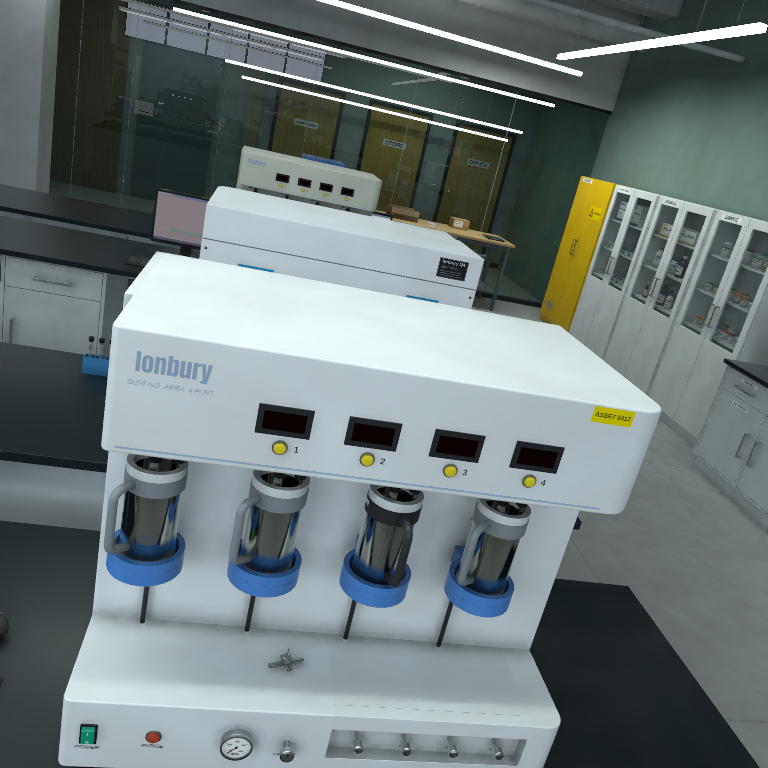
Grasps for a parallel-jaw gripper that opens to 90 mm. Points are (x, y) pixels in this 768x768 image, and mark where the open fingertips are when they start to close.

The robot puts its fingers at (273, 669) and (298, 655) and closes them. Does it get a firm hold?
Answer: Yes

